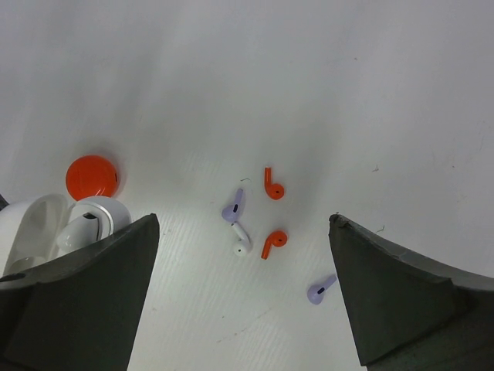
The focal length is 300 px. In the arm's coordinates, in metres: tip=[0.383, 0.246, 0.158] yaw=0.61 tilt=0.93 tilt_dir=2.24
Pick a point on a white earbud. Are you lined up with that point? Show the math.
White earbud: at (242, 247)
Spot straight below the gripper: (255, 209)
Error right in the picture ≈ -0.012 m
Error up in the picture ≈ -0.037 m
Picture right, in the arm's axes = (cos(yaw), sin(yaw)) = (cos(0.61), sin(0.61)) = (0.820, 0.573)
Picture up, in the arm's axes = (-sin(yaw), cos(yaw)) = (-0.573, 0.820)
Move = error right × picture right + error up × picture up = -0.012 × (0.820, 0.573) + (-0.037) × (-0.573, 0.820) = (0.011, -0.037) m
New position = tip + move = (0.383, 0.246) + (0.011, -0.037) = (0.394, 0.209) m
Distance to move = √(0.011² + (-0.037)²) = 0.039 m
Lined up (within 0.02 m)? 0.039 ≥ 0.02, so no
